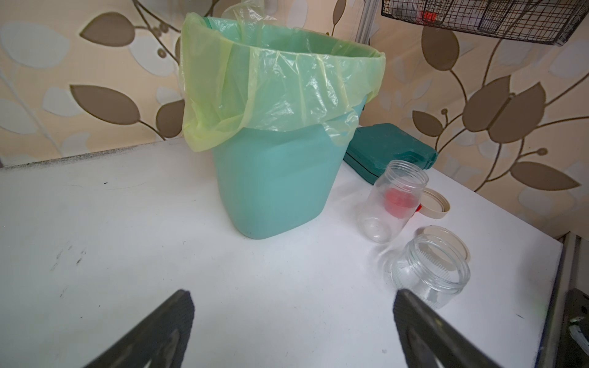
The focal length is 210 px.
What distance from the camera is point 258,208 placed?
0.940 ft

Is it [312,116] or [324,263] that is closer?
[312,116]

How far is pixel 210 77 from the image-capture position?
0.196 m

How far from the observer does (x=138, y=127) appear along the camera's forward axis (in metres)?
0.495

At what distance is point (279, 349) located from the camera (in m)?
0.237

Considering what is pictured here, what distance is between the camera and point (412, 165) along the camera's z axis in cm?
33.7

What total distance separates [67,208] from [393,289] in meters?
0.536

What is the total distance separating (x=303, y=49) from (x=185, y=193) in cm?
33.3

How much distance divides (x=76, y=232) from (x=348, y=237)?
0.430 meters

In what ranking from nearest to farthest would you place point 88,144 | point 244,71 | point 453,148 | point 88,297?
point 244,71
point 88,297
point 88,144
point 453,148

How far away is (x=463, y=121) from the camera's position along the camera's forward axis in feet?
1.938

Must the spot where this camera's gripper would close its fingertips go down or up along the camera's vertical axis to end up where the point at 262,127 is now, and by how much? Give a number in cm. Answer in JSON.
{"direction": "up", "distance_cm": 9.9}

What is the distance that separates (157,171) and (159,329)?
0.435 metres

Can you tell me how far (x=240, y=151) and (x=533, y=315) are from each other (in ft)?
1.598

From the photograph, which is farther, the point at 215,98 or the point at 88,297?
the point at 88,297

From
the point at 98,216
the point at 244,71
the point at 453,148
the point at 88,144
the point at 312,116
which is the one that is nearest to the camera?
the point at 244,71

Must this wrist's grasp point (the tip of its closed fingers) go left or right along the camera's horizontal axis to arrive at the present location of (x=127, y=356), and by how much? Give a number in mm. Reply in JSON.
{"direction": "left", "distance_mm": 49}

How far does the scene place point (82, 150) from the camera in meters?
0.454

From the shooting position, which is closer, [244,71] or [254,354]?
[244,71]

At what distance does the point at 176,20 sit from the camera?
0.436 metres

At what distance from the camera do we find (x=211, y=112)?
0.220 meters

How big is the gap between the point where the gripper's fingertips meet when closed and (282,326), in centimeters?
19.8

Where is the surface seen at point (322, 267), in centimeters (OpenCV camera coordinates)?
(4.5, 12.4, 32.2)

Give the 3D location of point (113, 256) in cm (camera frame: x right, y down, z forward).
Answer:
(-25.4, 9.6, 28.9)

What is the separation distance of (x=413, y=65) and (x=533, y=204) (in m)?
0.485

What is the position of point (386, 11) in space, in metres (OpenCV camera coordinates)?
(0.246, -0.430, 0.547)

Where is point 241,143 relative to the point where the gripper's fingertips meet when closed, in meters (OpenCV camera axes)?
(-0.056, -0.090, 0.125)
